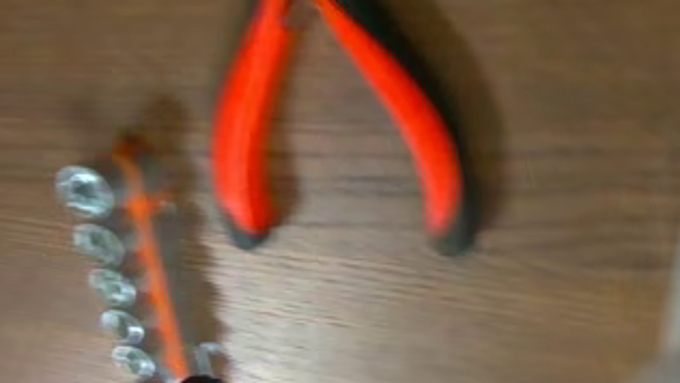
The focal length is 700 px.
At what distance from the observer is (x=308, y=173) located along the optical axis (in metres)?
0.200

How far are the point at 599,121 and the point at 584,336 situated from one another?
5.9cm

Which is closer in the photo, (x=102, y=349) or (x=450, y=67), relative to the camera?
(x=450, y=67)

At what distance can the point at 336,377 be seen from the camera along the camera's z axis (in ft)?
0.731

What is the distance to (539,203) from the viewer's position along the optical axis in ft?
0.562

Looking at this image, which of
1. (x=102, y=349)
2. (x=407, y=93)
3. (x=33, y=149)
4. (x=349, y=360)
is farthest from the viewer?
(x=102, y=349)

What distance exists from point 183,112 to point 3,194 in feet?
0.286

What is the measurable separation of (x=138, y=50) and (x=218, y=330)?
3.60 inches

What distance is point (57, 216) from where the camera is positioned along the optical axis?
25.2cm

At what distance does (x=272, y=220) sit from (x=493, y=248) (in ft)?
0.214

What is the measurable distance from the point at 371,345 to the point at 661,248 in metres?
0.091

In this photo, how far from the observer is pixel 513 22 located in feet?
0.519

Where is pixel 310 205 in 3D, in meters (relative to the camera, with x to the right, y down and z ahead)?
(-0.007, 0.004, 0.203)

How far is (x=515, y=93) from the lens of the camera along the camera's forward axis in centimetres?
16.4

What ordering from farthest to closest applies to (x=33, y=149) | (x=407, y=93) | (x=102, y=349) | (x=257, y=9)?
(x=102, y=349) > (x=33, y=149) > (x=257, y=9) > (x=407, y=93)

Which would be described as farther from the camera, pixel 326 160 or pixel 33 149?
pixel 33 149

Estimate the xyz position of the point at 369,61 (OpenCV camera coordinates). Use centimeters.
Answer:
(0.7, -3.1, 16.5)

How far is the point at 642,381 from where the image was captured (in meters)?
0.176

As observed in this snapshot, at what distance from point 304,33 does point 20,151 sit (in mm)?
118

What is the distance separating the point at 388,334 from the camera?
8.16 inches

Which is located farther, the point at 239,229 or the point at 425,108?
the point at 239,229

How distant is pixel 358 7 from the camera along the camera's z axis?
166mm

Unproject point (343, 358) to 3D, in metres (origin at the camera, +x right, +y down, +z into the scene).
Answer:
(0.002, 0.051, 0.219)
